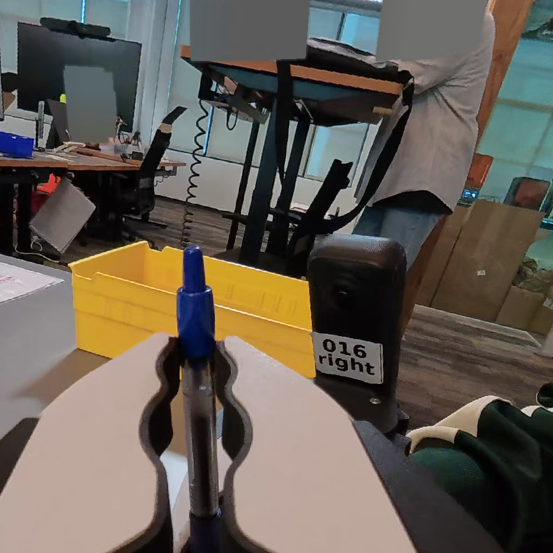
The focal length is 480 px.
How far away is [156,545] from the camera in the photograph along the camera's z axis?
6.3cm

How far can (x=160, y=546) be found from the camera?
0.063 metres

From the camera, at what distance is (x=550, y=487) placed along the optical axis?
0.349 metres

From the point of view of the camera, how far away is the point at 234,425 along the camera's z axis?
93 mm

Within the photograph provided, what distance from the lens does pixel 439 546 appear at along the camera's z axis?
6.7 centimetres

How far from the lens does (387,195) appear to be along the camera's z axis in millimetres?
2073

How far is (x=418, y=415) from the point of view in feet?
7.681

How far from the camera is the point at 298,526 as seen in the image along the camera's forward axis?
0.067 metres
